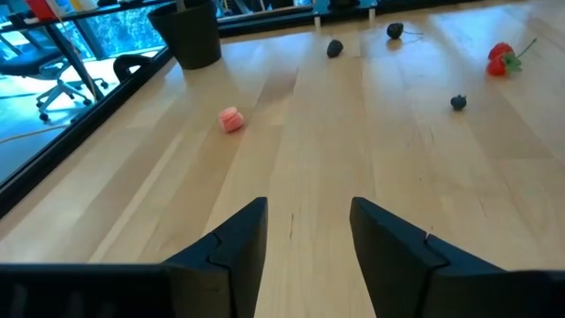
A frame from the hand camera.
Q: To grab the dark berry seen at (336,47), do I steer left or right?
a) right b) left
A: a
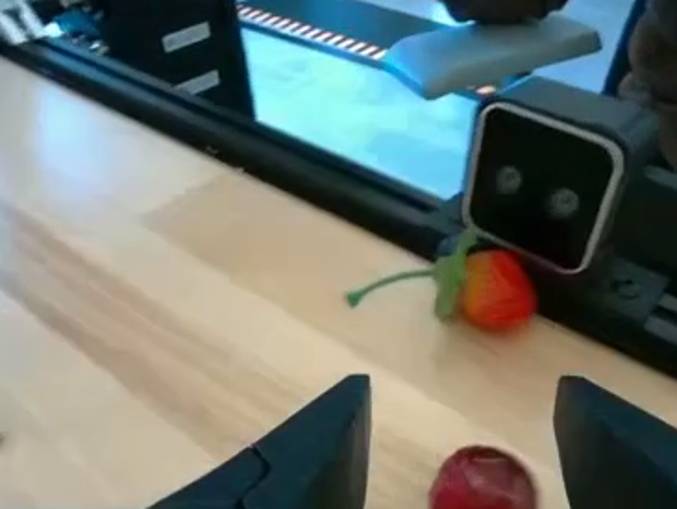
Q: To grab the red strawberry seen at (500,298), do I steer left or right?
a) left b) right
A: b
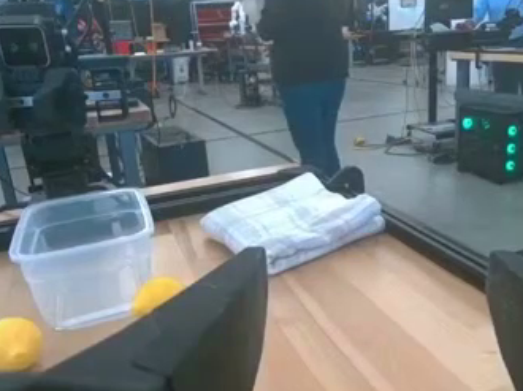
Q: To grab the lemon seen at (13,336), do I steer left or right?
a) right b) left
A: b
